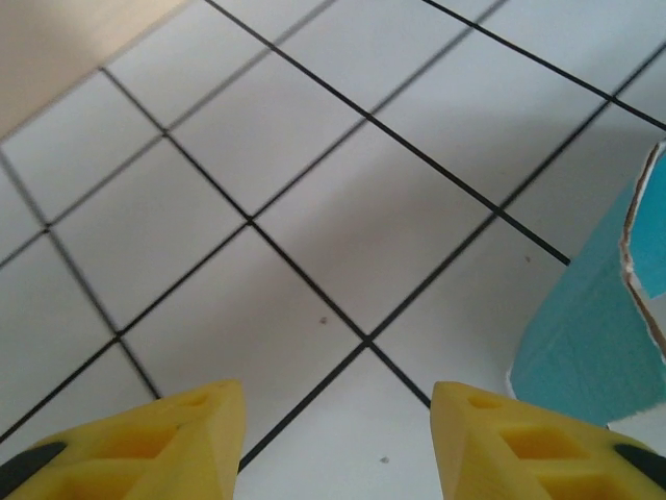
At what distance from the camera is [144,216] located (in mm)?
261

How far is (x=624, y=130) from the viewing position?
0.750 feet

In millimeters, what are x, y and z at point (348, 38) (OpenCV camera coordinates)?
(12, -152, 290)

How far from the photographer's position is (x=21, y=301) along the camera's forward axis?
0.826 ft

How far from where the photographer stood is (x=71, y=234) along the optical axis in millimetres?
265

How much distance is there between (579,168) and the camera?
22.5cm

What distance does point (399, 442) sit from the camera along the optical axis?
188 mm

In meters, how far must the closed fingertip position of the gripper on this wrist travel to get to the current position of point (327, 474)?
0.12

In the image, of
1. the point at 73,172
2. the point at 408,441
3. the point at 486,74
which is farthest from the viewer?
the point at 73,172

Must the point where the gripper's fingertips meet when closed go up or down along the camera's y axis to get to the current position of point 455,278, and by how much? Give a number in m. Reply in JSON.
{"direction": "up", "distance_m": 0.021}

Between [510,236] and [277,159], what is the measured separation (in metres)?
0.14

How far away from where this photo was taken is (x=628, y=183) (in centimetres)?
21.7

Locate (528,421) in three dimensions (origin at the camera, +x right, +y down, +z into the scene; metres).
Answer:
(0.034, 0.029, 0.071)

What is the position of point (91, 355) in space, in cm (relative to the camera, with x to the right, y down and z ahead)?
(-13.5, 5.8, 23.0)

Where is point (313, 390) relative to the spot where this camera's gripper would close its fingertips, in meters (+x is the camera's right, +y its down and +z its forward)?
(-0.010, 0.034, 0.110)

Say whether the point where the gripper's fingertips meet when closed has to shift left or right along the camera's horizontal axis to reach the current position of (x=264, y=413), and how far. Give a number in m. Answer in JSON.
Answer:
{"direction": "left", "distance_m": 0.034}

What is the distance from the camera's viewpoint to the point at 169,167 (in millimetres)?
272

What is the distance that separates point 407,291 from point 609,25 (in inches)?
8.54

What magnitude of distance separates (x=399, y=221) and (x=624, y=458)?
6.97 inches

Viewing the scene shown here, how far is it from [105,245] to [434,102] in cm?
22.5

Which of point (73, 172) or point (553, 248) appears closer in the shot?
point (553, 248)

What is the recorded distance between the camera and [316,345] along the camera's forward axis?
0.695ft

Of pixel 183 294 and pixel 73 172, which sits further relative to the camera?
pixel 73 172

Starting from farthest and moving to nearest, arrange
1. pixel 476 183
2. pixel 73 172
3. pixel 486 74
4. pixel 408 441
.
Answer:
pixel 73 172
pixel 486 74
pixel 476 183
pixel 408 441

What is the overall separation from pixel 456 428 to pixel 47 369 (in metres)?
0.24

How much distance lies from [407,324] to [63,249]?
22.0 cm

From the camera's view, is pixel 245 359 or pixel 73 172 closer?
pixel 245 359
